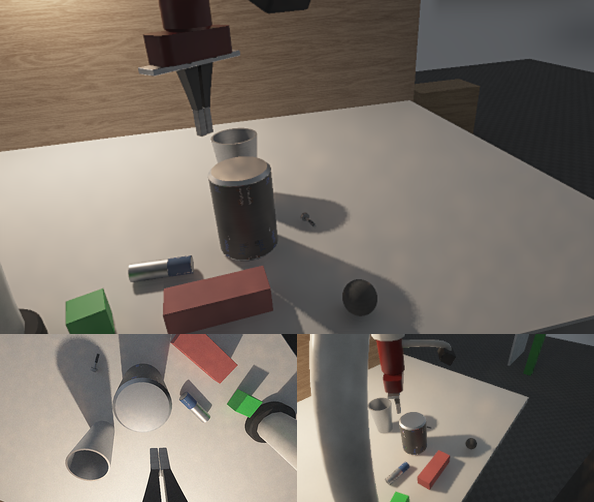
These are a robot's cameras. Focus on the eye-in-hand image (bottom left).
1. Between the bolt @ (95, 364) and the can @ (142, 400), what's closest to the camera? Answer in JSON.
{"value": "can"}
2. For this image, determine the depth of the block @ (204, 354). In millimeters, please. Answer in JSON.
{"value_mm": 236}
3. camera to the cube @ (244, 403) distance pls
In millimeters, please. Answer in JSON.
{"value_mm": 273}
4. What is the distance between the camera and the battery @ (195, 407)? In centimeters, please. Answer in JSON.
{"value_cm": 28.8}
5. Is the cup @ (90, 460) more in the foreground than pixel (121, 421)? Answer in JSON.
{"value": false}
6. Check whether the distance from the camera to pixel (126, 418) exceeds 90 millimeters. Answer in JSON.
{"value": true}
